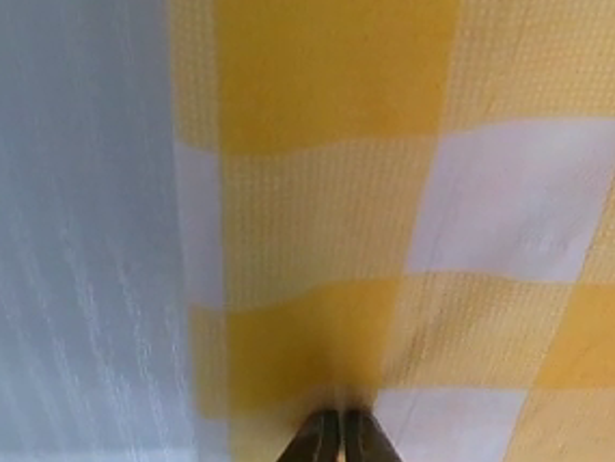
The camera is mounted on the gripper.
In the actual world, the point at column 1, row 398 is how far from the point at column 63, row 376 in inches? 0.4 inches.
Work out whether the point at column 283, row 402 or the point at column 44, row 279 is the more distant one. The point at column 283, row 402.
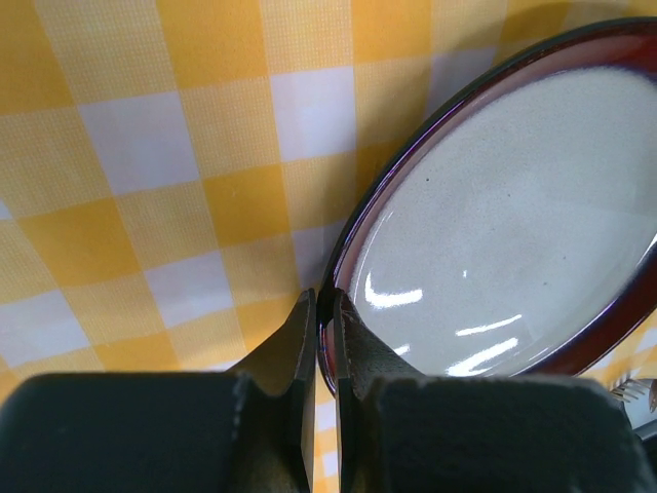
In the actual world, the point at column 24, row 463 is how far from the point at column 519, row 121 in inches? 5.9 inches.
